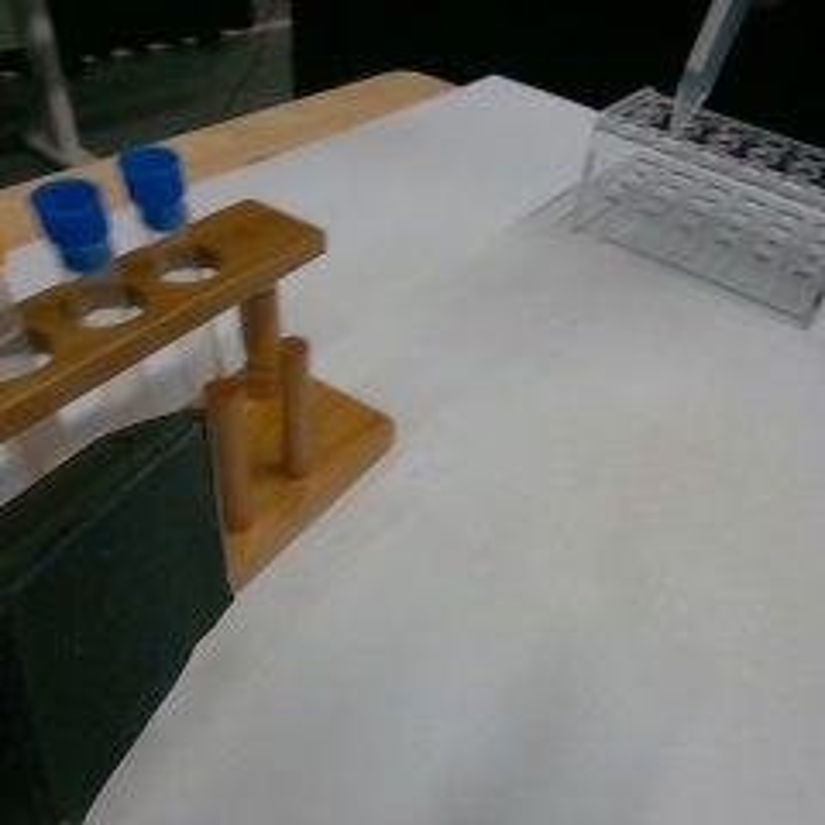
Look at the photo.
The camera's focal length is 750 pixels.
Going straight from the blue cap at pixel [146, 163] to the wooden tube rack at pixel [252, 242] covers 0.05 m.
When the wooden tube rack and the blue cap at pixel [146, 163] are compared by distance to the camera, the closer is the blue cap.
